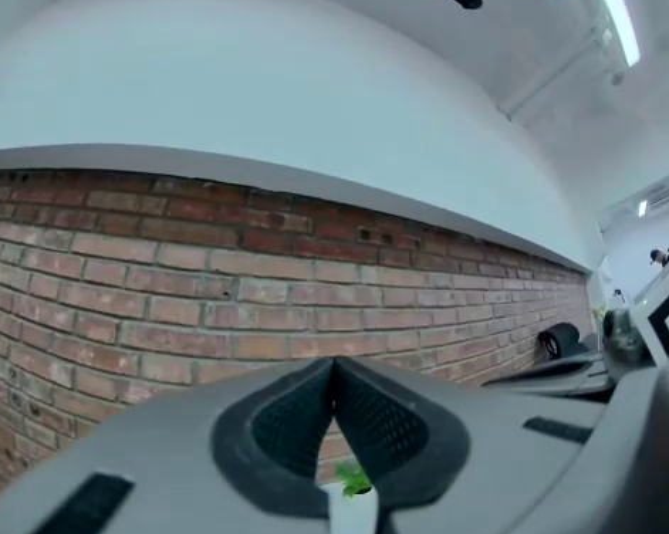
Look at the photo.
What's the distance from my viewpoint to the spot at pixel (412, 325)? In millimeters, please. The spot at pixel (412, 325) sits about 564 millimeters away.
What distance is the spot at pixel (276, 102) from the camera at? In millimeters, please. I'd say 414 millimeters.
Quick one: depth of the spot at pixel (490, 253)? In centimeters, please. Depth: 81.1 centimeters.
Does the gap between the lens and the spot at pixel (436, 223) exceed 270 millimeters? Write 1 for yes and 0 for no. 1
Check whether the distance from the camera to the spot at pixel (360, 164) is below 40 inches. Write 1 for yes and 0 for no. 1
